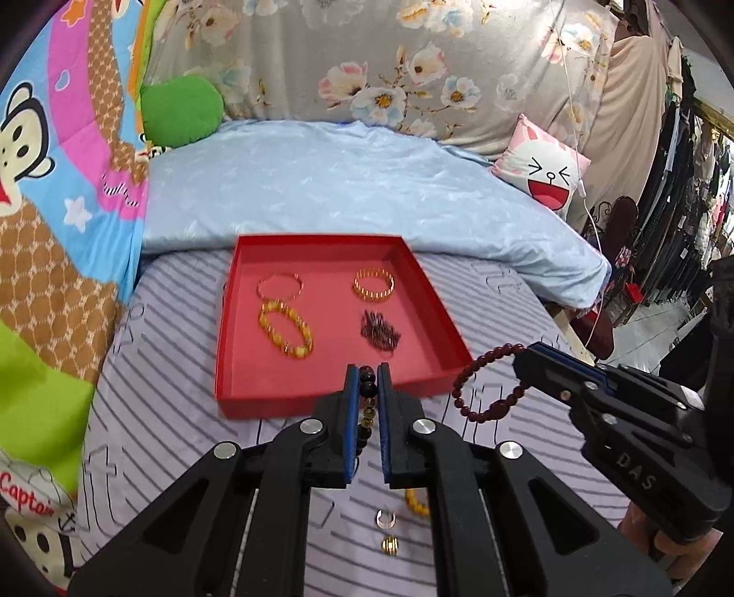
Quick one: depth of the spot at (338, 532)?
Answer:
6.7 in.
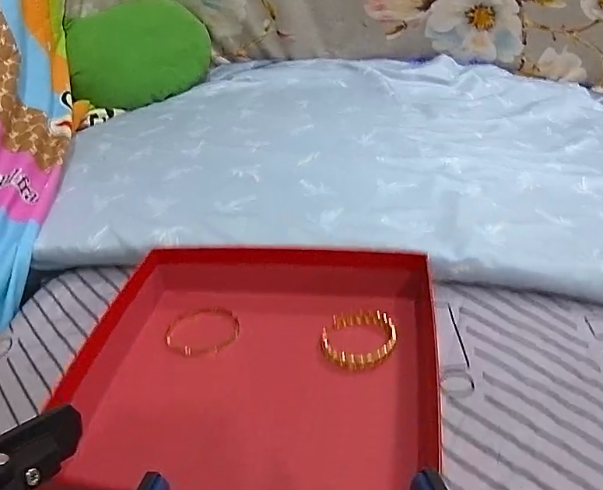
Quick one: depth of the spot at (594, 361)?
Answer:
13.0 in.
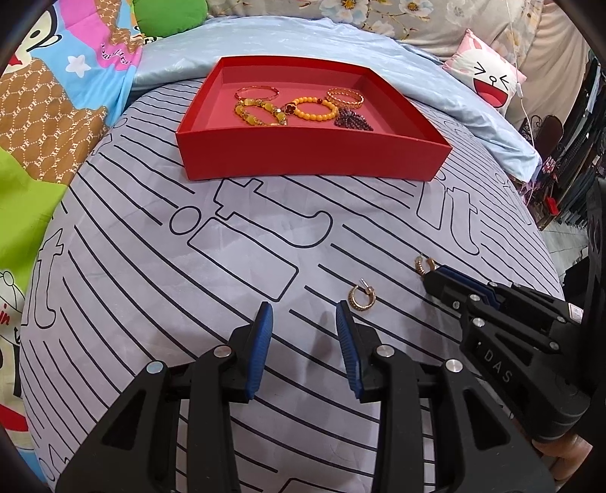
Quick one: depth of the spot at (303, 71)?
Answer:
11.5 in.
